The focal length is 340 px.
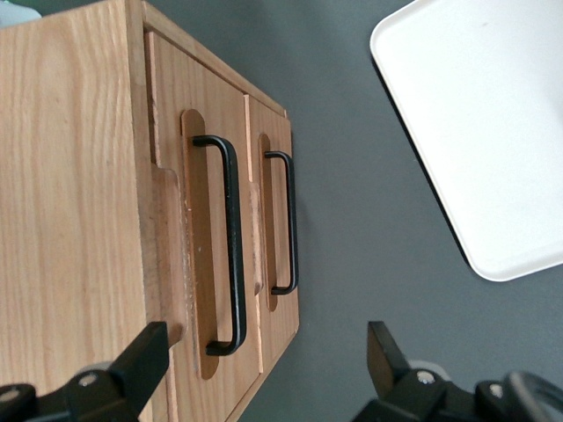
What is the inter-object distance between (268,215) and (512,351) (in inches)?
14.68

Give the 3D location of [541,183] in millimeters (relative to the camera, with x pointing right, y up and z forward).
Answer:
(323, 36, 424)

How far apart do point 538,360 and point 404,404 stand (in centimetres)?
49.4

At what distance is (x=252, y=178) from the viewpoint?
37.1 cm

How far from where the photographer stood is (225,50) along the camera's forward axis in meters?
0.543

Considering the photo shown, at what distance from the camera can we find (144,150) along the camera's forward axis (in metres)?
0.214

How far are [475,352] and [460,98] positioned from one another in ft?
1.133

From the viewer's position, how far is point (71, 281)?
22.9cm

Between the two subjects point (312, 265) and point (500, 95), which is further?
point (312, 265)

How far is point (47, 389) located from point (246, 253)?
7.65 inches

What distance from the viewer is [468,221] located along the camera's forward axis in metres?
0.453

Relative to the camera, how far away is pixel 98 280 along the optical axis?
22.1 centimetres

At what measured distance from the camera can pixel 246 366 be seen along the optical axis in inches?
13.14

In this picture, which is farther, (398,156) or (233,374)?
(398,156)

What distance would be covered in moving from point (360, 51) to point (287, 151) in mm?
177

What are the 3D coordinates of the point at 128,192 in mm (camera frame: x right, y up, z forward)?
(-97, 11, 209)

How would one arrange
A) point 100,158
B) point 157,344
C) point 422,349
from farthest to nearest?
point 422,349
point 100,158
point 157,344

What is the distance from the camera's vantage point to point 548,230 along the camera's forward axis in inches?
16.75

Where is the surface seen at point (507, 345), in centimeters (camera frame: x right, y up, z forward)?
(29.6, -17.9, 44.9)

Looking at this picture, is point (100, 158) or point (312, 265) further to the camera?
point (312, 265)

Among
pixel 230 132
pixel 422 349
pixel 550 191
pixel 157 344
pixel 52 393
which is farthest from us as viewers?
pixel 422 349

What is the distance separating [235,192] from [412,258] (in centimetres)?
31.9

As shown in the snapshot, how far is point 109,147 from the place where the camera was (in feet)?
0.696
